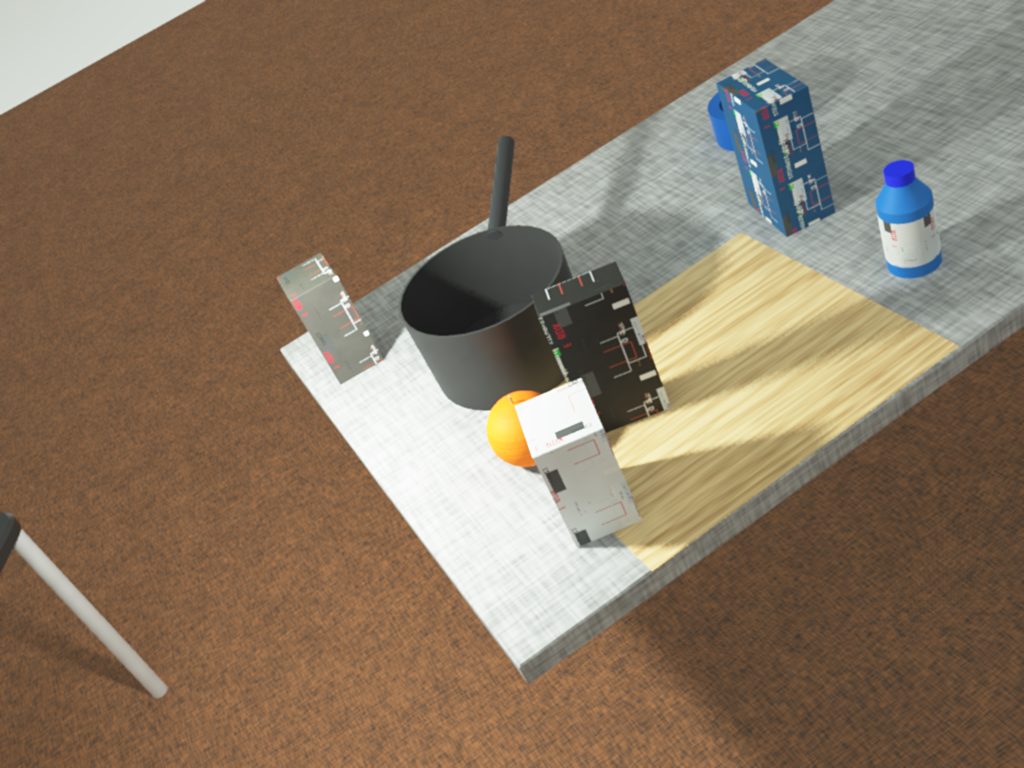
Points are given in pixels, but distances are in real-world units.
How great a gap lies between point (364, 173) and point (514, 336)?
2.157 metres

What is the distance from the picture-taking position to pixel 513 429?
118.4 centimetres

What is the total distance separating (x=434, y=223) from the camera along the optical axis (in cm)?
294.6

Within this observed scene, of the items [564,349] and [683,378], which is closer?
[564,349]

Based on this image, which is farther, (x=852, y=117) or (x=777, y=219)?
(x=852, y=117)

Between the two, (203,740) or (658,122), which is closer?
(658,122)

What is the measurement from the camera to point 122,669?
212.9 centimetres

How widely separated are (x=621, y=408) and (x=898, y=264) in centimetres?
33.5

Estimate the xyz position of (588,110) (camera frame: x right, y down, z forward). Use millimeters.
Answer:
(204, -730, 3104)

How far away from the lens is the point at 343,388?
1463 mm

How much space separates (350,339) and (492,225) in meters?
0.227

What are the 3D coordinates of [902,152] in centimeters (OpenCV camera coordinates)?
(47.5, -28.2, 141.5)

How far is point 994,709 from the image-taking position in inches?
58.83

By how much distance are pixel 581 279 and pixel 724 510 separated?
10.39 inches

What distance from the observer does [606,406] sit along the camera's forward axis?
1.207 m

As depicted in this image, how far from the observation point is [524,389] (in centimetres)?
130.1

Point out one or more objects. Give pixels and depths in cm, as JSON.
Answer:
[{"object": "box", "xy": [602, 345], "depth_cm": 116.0}]

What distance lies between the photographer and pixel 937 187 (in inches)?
52.77
